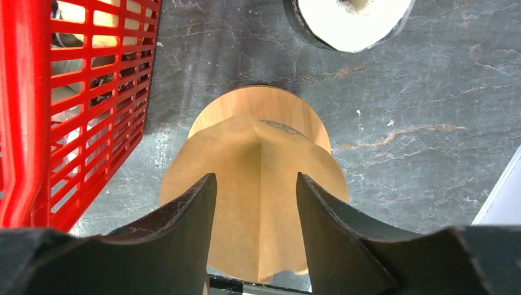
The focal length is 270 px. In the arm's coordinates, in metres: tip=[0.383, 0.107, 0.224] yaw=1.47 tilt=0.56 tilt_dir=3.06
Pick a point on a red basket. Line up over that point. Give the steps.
Red basket: pixel (48, 173)
Going straight down, the gripper lands at: (259, 110)
Gap right in the picture ≈ -0.103 m
Gap up in the picture ≈ 0.012 m, ignoring height (the point only appears below the landing spot because of the viewpoint)
Picture right, in the arm's axes = (cos(yaw), sin(yaw)) = (cos(1.47), sin(1.47)) = (0.101, 0.995)
Picture up, in the arm's axes = (-sin(yaw), cos(yaw)) = (-0.995, 0.101)
Move = gap right × picture right + gap up × picture up = -0.103 × (0.101, 0.995) + 0.012 × (-0.995, 0.101) = (-0.022, -0.101) m
Goal = tip + move = (0.383, 0.107) + (-0.022, -0.101) = (0.361, 0.006) m
Length of the move = √((-0.022)² + (-0.101)²) = 0.103 m
Lined up before the move (within 0.02 m)? 0.103 ≥ 0.02, so no
